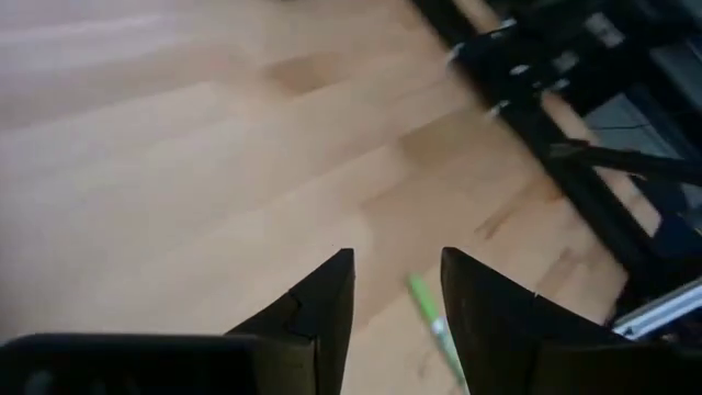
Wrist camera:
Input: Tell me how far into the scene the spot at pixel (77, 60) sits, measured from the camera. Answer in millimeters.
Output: About 318 millimeters.
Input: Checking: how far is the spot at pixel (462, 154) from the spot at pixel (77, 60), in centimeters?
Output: About 42.2 centimeters, straight-line.
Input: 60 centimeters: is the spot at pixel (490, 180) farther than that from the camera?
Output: no
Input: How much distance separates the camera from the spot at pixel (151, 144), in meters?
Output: Looks like 0.312 meters.
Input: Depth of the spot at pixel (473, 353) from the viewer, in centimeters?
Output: It's roughly 7.7 centimeters from the lens.
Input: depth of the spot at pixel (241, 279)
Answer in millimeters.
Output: It's about 294 millimeters away.
